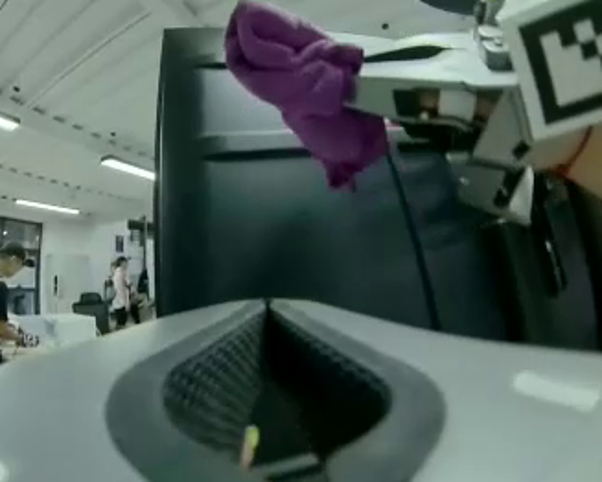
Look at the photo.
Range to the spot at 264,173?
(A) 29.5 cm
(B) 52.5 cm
(A) 29.5 cm
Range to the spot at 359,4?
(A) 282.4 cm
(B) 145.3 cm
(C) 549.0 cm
(B) 145.3 cm
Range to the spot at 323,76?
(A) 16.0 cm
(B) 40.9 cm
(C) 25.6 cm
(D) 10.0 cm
(A) 16.0 cm
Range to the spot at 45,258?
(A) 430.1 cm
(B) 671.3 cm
(A) 430.1 cm
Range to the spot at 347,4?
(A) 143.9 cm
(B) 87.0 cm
(A) 143.9 cm
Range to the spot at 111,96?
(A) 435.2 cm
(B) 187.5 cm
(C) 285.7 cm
(B) 187.5 cm
